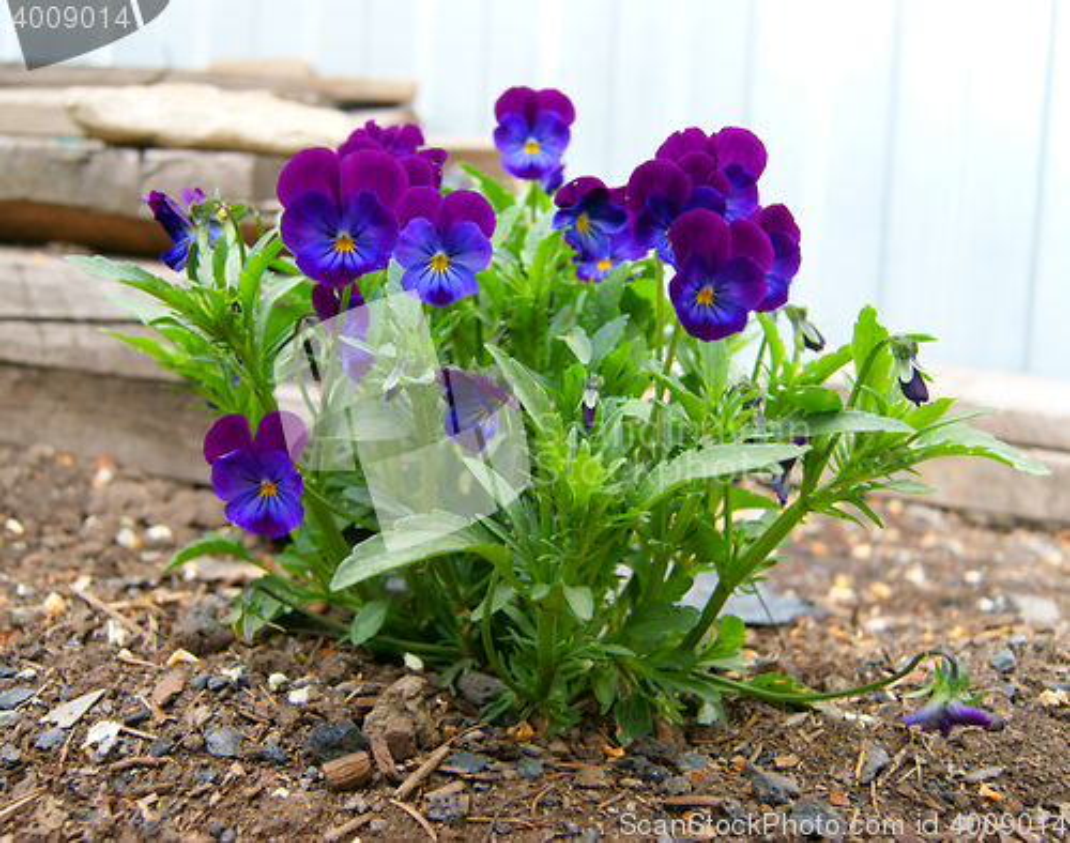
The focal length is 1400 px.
- Tell me how far into the scene the pansy plant at pixel (536, 414) sits, measured from the camera. Roughly is fine. Don't use digits.
- fourteen inches
- Determine the distance from the green leaf at pixel (709, 467) to the purple pansy flower at pixel (341, 212). Roughly is fine. Don't use digits.
- five inches
- How far from the camera would you say the purple pansy flower at pixel (341, 212) is? Roughly is fine. Don't use digits.
- fourteen inches
- The point at (16, 651) or the pebble at pixel (334, 741), farther from camera?
- the point at (16, 651)
- Does the green leaf at pixel (709, 467) appear closer to the camera than the point at (848, 452) in this picture? Return a boolean.
- true
- depth from camera for the flower petal at pixel (375, 176)
Roughly is fine. Don't use digits.
- fourteen inches
- what is distance of the point at (144, 655) to the camera
Roughly is fine. Don't use digits.
- eighteen inches
